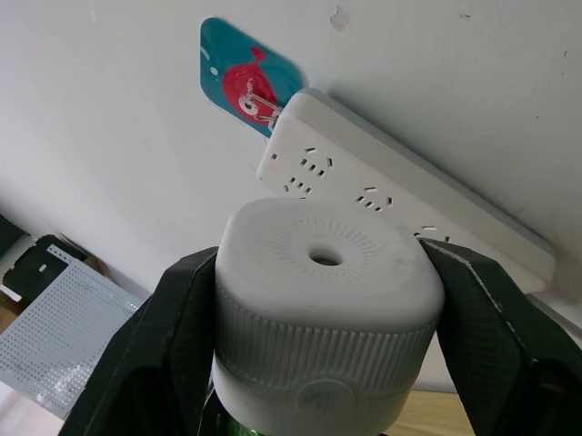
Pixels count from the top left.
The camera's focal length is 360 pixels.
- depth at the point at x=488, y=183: 18.7 cm
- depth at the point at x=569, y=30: 12.4 cm
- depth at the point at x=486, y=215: 18.0 cm
